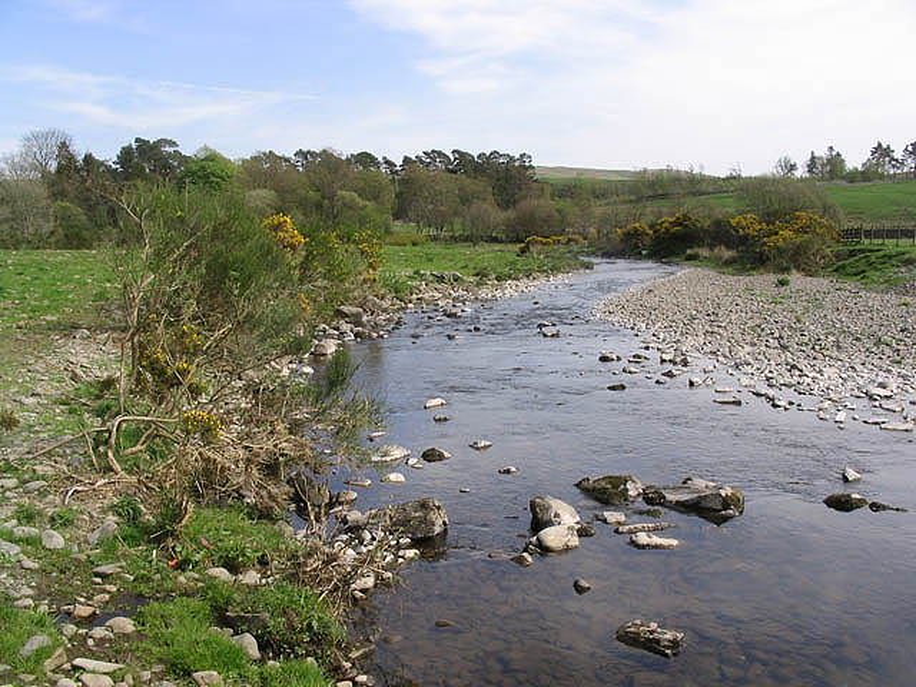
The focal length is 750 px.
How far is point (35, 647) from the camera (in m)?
5.898
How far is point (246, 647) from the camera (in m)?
6.816
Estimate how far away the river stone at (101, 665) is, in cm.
591.8
